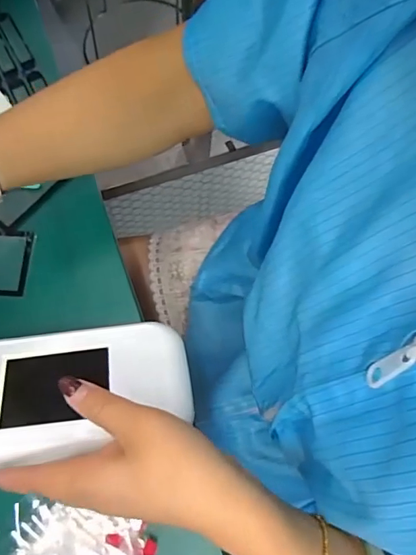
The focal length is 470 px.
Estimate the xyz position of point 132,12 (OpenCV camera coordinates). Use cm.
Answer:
(-23.9, -82.0, 144.4)

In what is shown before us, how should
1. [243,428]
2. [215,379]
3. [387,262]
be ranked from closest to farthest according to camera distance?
1. [387,262]
2. [243,428]
3. [215,379]

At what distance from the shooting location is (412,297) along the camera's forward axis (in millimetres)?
202

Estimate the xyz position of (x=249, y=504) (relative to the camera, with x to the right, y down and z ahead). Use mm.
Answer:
(20, 116, 245)

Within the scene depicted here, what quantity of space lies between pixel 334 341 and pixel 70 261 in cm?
35.1

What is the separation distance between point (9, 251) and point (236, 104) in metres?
0.235

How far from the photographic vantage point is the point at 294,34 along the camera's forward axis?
24.3 cm

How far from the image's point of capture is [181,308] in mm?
530

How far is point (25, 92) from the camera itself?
43.3 cm

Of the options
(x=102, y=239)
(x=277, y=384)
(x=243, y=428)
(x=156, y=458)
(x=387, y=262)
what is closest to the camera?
(x=387, y=262)

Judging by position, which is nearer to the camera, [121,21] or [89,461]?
[89,461]

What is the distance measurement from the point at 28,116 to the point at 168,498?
0.255 meters

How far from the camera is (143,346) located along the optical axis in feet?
1.133

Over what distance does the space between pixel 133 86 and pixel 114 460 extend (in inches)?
9.32

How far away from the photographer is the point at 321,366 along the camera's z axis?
0.241m

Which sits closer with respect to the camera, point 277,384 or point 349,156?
point 349,156

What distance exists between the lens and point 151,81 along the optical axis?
0.315 m

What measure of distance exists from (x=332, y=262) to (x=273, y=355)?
7.8cm

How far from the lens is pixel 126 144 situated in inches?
13.10

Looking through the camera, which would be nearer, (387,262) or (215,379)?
(387,262)

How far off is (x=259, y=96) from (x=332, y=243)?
10.0cm

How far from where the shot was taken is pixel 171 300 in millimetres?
531

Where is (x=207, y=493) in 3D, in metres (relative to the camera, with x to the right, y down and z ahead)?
(-0.001, 0.112, 0.245)
